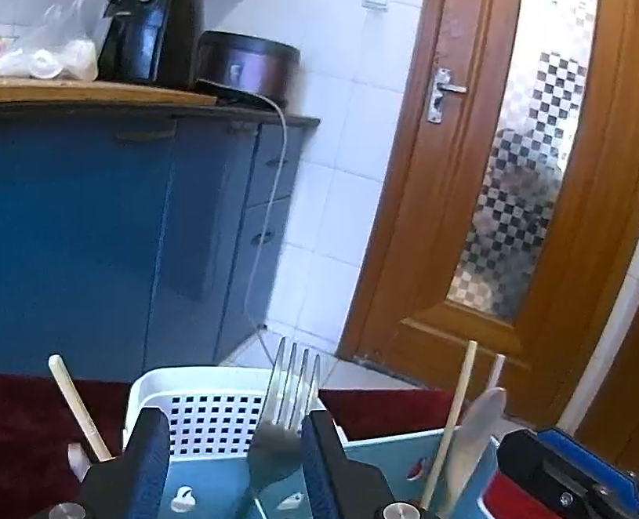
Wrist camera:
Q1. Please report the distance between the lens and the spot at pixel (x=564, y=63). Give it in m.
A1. 1.296 metres

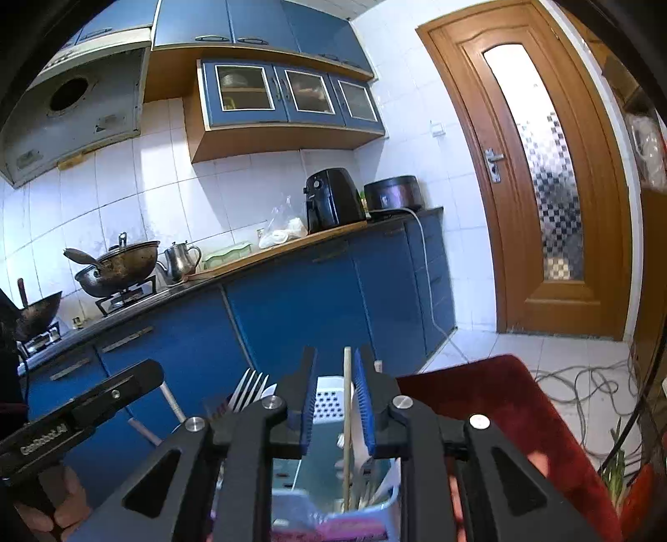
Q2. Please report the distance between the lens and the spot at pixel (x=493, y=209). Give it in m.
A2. 1.104 metres

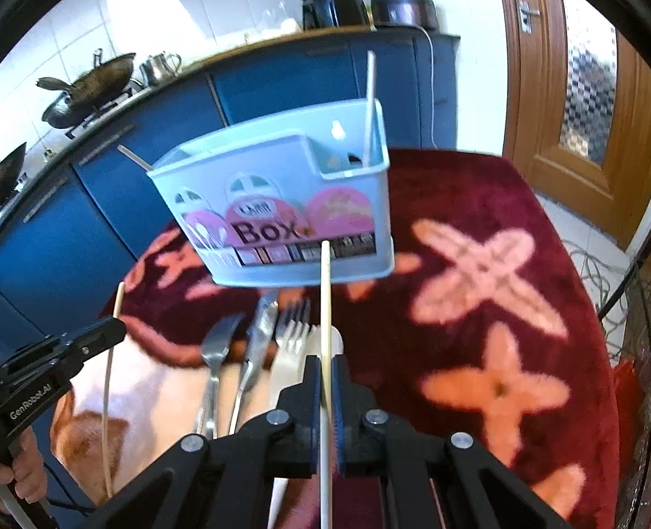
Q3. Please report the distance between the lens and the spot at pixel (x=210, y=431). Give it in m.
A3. 0.160 metres

